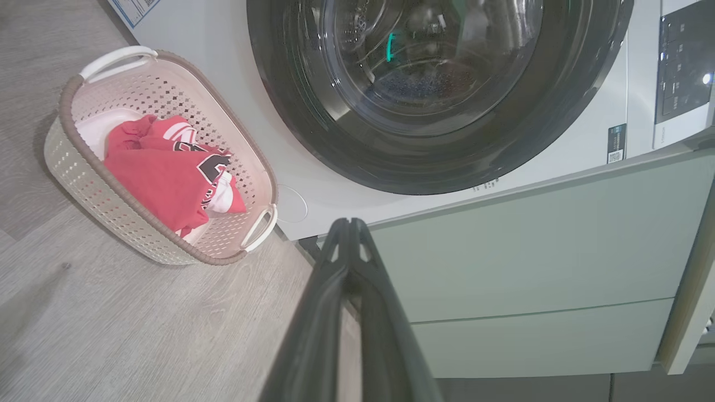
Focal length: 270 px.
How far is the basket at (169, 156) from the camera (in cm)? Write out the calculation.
True size ~ 26.1 cm
Opposite edges: (97, 219), (228, 107)
Apparent size = sqrt((228 - 97)**2 + (219 - 107)**2) = 172 px
Distance from the camera = focal length * true size / apparent size = 270 * 26.1 / 172 = 41.0 cm
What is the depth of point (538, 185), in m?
0.511
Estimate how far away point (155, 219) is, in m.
0.323
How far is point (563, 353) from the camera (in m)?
0.856
